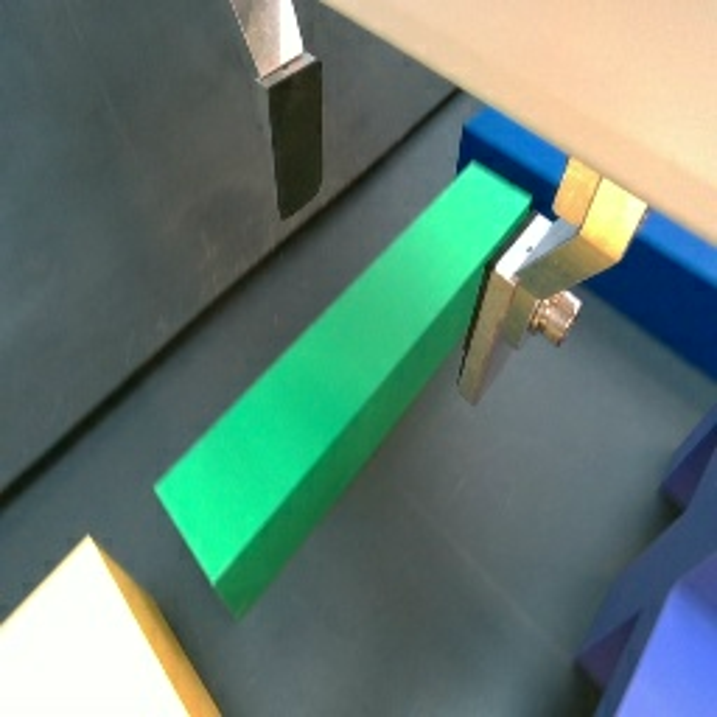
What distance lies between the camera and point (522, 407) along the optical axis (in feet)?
0.685

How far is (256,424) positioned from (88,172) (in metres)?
0.125

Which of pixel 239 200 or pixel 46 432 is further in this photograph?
pixel 239 200

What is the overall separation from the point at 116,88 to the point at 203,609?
183mm

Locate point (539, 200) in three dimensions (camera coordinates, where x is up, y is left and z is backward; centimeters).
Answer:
(6.7, -10.4, -24.1)

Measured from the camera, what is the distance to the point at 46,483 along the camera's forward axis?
0.198m

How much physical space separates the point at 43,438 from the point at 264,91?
0.508 ft

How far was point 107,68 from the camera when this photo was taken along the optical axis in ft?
0.676

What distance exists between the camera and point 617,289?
0.753 feet

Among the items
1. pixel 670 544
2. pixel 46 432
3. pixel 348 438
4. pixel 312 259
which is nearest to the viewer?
pixel 670 544

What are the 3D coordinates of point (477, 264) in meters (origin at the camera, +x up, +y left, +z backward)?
(0.034, -0.059, -0.203)

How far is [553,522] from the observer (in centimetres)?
18.3

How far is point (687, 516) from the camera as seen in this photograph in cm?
12.8

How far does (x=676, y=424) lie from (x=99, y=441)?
0.271 meters

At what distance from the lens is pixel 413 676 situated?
0.518ft

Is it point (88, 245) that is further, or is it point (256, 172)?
point (256, 172)

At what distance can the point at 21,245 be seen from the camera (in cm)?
18.9

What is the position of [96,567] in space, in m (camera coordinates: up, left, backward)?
(-0.044, 0.072, -0.124)

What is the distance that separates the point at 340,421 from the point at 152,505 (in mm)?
92

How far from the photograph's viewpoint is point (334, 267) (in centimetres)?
25.7

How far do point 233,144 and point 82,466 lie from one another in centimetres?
14.4

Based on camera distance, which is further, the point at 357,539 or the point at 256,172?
the point at 256,172

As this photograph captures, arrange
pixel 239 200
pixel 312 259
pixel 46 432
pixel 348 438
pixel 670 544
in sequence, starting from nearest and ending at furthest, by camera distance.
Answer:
pixel 670 544 → pixel 348 438 → pixel 46 432 → pixel 239 200 → pixel 312 259
